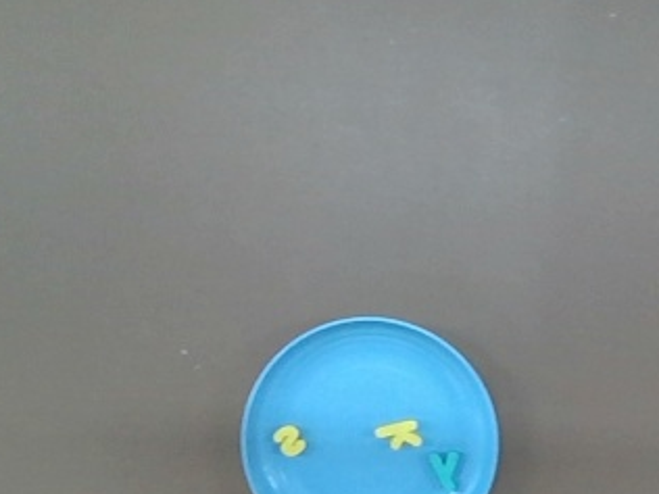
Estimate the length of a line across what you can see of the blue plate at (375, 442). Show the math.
Physical size ≈ 20.0 cm
Edge pixels: (240, 442), (499, 442)
Size in the image = 499 - 240 = 259 px
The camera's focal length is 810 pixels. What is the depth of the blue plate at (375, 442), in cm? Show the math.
Depth = focal length * physical size / size in the image = 810 * 20.0 / 259 = 62.5 cm
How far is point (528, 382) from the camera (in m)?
0.642
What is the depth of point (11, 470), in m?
0.659
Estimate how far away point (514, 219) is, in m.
0.627
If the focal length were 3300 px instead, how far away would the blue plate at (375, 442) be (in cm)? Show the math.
Depth = focal length * physical size / size in the image = 3300 * 20.0 / 259 = 254.8 cm
